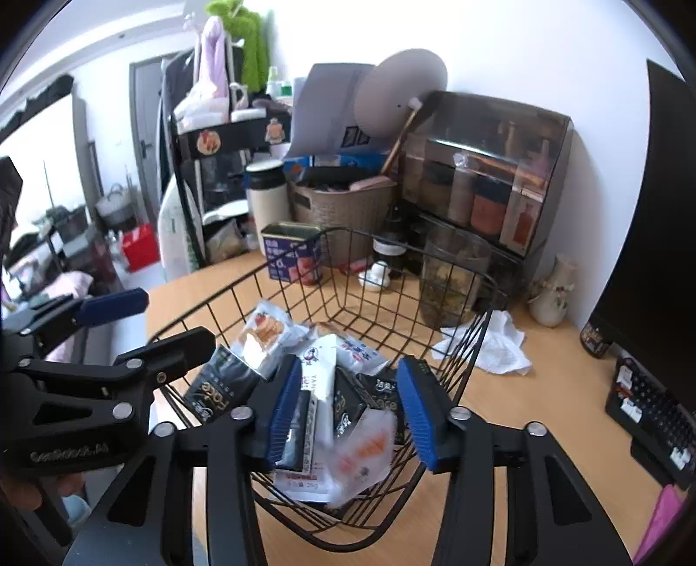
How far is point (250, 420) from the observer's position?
0.071 metres

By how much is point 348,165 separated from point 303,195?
0.108m

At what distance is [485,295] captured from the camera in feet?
1.135

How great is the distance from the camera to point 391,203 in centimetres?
43.8

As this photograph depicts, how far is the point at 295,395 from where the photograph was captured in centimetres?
10.1

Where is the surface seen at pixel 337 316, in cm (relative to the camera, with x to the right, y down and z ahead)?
(-1.3, 3.3, 37.7)

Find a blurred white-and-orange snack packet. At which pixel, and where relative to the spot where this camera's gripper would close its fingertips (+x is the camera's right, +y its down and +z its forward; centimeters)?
[363, 453], offset (1.1, 7.5, 3.4)

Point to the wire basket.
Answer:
(453, 261)

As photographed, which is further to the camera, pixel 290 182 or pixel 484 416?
pixel 290 182

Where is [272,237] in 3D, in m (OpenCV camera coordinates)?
(-0.111, -0.083, 0.389)

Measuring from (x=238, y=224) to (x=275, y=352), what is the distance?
0.481 m

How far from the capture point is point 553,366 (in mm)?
287

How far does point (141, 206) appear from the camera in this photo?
6.976ft

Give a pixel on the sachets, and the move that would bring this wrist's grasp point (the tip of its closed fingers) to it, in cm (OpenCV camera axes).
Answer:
(213, 394), offset (-10.3, 4.2, 5.0)

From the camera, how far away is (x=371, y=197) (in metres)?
0.412

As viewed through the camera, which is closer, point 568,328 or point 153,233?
point 568,328

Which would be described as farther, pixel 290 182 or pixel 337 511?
pixel 290 182

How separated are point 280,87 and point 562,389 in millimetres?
833

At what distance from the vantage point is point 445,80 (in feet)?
1.140

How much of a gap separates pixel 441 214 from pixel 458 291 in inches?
5.44
